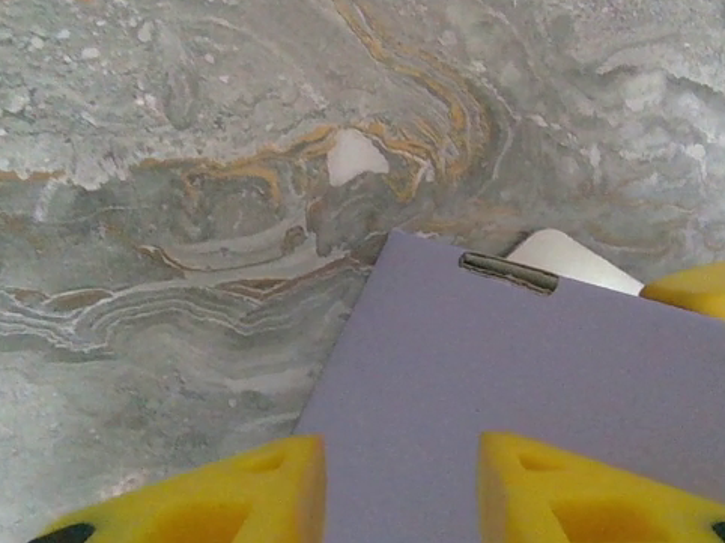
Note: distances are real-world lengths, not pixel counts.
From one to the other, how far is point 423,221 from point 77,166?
111 millimetres

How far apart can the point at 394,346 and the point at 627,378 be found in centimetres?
7.5

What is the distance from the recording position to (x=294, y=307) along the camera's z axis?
0.650 feet

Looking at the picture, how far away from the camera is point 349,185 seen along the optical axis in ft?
0.647

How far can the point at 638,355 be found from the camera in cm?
10.9

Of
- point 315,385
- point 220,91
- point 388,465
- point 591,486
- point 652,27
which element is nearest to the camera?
point 591,486

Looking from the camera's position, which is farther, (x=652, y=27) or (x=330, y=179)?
(x=652, y=27)

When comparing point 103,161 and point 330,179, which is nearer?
point 103,161

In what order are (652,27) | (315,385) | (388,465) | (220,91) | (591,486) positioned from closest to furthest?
(591,486), (388,465), (220,91), (315,385), (652,27)

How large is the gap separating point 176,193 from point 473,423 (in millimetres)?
108

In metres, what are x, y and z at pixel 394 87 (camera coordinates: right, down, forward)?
(0.011, -0.062, 0.197)

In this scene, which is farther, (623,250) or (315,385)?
(623,250)

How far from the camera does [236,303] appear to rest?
0.625 feet

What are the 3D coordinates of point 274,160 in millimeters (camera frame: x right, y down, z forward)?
(-28, -35, 186)

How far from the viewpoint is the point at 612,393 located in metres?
0.110

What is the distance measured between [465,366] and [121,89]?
12.1 cm

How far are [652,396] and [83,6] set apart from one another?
0.168 m

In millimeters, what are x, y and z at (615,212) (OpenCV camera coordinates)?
(108, -25, 244)

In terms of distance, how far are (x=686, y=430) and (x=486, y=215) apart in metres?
0.132

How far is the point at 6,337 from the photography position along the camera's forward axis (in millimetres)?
168

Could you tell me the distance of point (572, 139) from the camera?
0.750 ft

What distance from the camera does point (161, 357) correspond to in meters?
0.185

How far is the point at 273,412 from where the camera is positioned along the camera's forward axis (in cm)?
20.3
